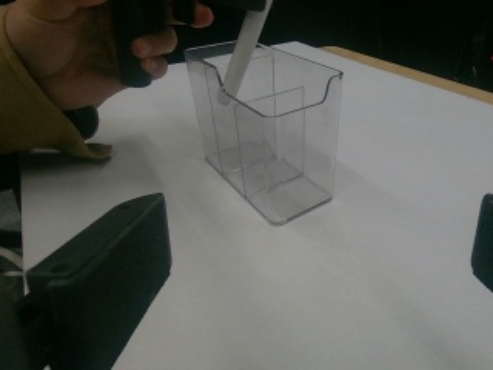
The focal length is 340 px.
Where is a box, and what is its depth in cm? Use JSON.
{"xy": [267, 127], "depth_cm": 20.1}
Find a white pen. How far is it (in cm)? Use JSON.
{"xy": [256, 17], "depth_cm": 21.7}
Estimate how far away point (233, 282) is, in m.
0.207
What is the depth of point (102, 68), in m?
0.286
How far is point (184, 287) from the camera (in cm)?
20.4
